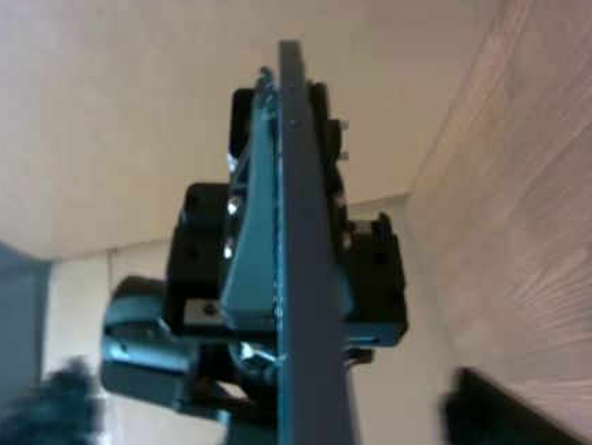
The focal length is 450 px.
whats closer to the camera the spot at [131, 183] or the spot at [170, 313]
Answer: the spot at [170, 313]
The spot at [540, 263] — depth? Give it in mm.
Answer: about 509 mm
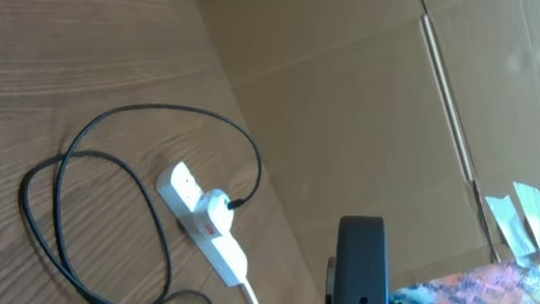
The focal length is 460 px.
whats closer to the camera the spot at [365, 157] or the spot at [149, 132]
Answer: the spot at [149, 132]
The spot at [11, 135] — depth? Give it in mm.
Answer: about 431 mm
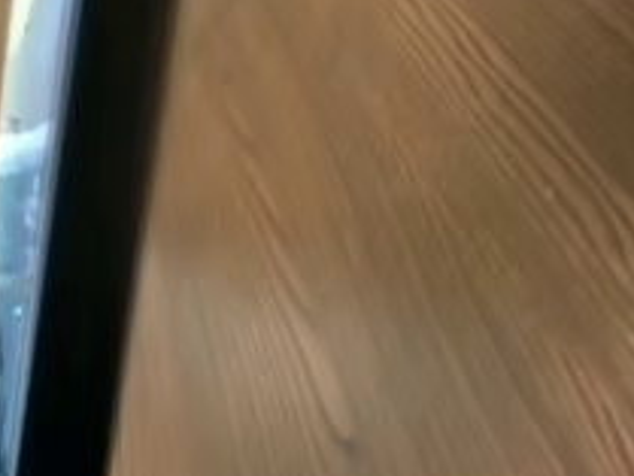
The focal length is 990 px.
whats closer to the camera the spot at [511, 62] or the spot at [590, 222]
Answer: the spot at [590, 222]
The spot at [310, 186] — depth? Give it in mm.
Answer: about 588 mm
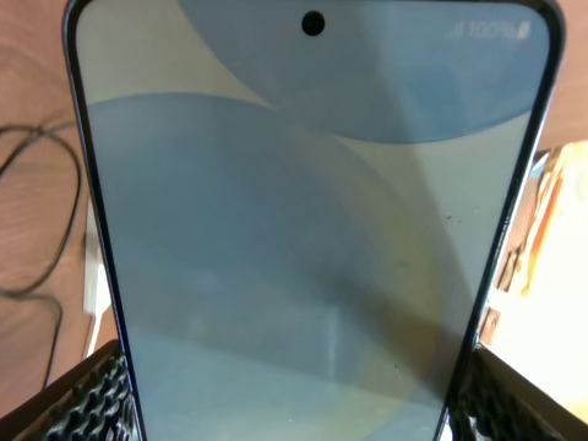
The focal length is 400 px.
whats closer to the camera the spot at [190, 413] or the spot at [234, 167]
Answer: the spot at [234, 167]
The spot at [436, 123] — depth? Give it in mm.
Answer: about 64 mm
